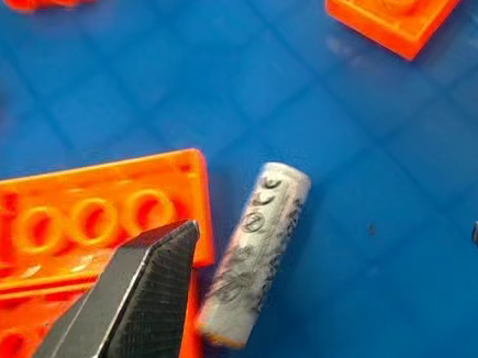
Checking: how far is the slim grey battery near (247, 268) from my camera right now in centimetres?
10.6 centimeters

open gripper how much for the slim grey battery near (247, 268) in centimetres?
1.4 centimeters

